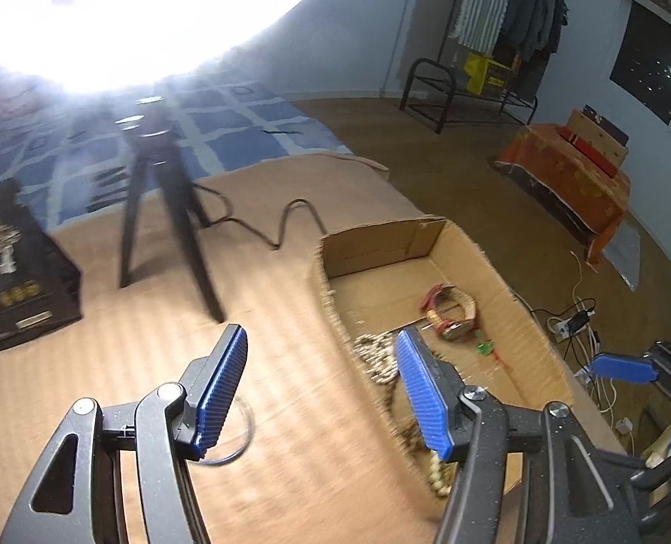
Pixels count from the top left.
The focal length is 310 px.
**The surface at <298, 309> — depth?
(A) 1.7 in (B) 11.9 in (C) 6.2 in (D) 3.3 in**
(B) 11.9 in

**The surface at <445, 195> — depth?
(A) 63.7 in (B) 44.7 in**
(B) 44.7 in

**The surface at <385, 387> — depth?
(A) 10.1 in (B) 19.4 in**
(A) 10.1 in

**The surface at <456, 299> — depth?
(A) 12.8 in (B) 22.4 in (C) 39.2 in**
(A) 12.8 in

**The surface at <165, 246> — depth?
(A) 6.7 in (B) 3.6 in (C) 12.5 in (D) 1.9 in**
(C) 12.5 in

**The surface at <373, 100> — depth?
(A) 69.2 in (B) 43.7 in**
(A) 69.2 in

